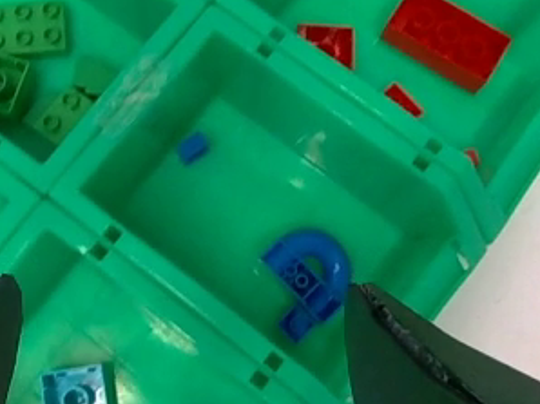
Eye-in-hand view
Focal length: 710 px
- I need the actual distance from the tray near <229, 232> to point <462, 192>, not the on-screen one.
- 126 mm
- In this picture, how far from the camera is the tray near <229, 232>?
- 390 mm
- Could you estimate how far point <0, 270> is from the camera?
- 300 mm
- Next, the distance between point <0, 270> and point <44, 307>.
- 76 mm
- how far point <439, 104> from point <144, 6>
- 176 mm
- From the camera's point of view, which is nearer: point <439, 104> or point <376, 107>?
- Point <376, 107>
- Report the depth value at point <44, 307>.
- 371 mm
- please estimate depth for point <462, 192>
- 336 mm
